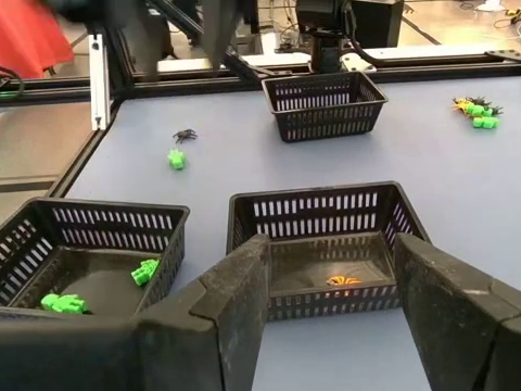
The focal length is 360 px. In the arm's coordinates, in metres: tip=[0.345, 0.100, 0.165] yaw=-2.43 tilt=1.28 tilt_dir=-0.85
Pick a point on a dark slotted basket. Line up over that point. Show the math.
Dark slotted basket: pixel (307, 118)
Spot straight below the gripper: below the image
Offset right in the image: about -0.006 m
Offset up in the image: about 0.346 m
Image right, in the arm's axes = (cos(yaw), sin(yaw)) = (cos(-2.43), sin(-2.43)) = (-0.757, -0.653)
Image up, in the arm's axes = (-sin(yaw), cos(yaw)) = (0.653, -0.757)
Move = offset right * image right + offset up * image up = -0.006 * (-0.757, -0.653) + 0.346 * (0.653, -0.757) = (0.230, -0.258) m
Goal = tip + move = (0.345, 0.100) + (0.230, -0.258) = (0.575, -0.158) m
Distance to move = sqrt(0.230^2 + (-0.258)^2) = 0.346 m
Lined up to begin with (within 0.02 m)? 0.346 >= 0.02, so no
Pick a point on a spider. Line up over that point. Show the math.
Spider: pixel (182, 135)
Spot straight below the gripper: below the image
Offset right in the image: about -0.183 m
Offset up in the image: about 0.376 m
Image right, in the arm's axes = (cos(yaw), sin(yaw)) = (cos(-2.43), sin(-2.43)) = (-0.757, -0.653)
Image up, in the arm's axes = (-sin(yaw), cos(yaw)) = (0.653, -0.757)
Move = offset right * image right + offset up * image up = -0.183 * (-0.757, -0.653) + 0.376 * (0.653, -0.757) = (0.384, -0.165) m
Goal = tip + move = (0.345, 0.100) + (0.384, -0.165) = (0.729, -0.065) m
Distance to move = sqrt(0.384^2 + (-0.165)^2) = 0.418 m
Lined up to begin with (within 0.02 m)? 0.418 >= 0.02, so no
